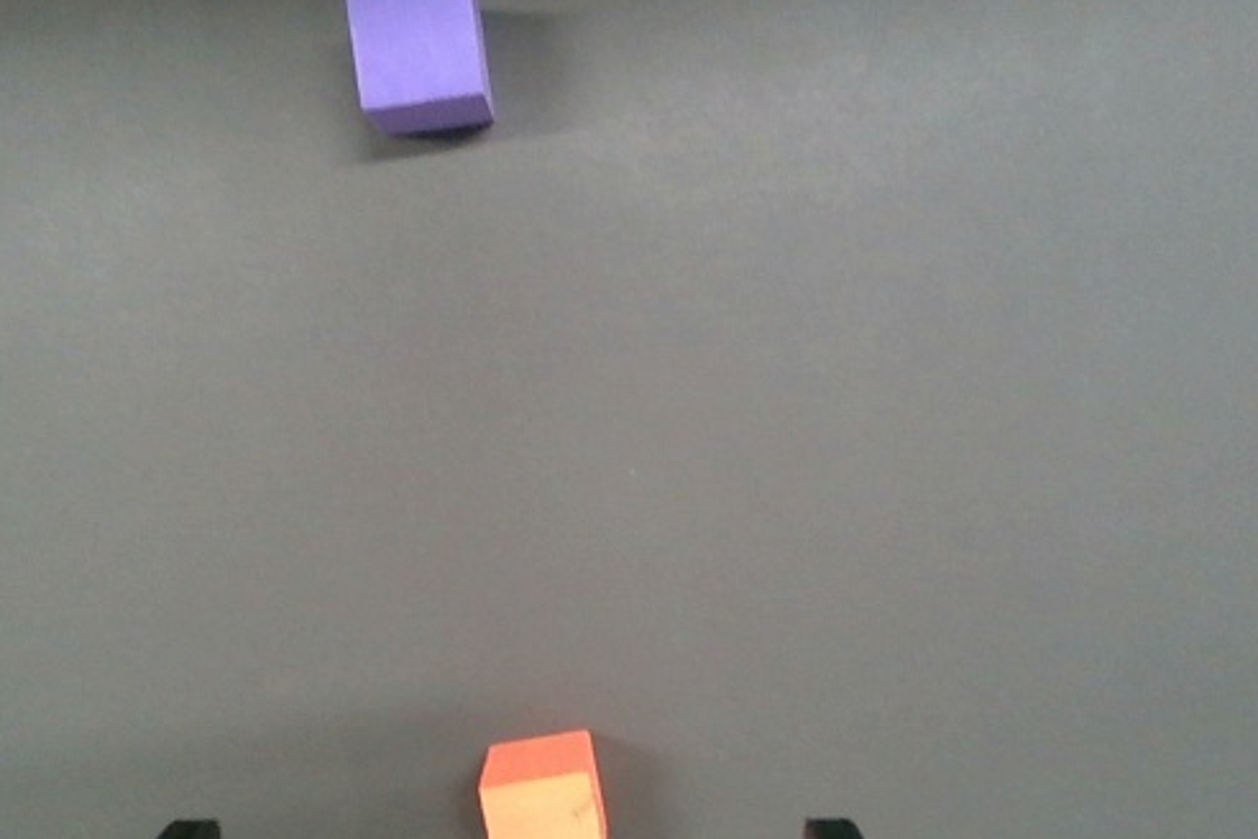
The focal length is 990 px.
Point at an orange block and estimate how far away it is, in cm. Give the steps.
Pixel: (545, 812)
Edges: (485, 824), (603, 802)
Size in the image = √((603 - 485)² + (824 - 802)²) = 120 px
Actual size ≈ 6.6 cm
Distance from the camera = focal length · actual size / size in the image = 990 · 6.6 / 120 = 54.5 cm
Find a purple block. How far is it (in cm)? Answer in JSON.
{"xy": [418, 47], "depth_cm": 48.6}
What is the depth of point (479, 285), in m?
0.557
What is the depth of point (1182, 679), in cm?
57.7
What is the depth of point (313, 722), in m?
0.596
